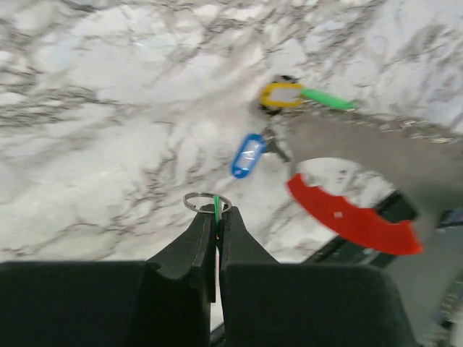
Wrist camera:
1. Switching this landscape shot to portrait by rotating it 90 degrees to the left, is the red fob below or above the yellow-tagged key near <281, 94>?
above
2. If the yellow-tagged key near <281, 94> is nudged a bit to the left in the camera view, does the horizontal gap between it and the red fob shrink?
no
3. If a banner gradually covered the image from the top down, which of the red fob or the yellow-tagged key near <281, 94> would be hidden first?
the yellow-tagged key
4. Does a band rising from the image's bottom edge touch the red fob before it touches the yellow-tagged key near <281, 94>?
yes
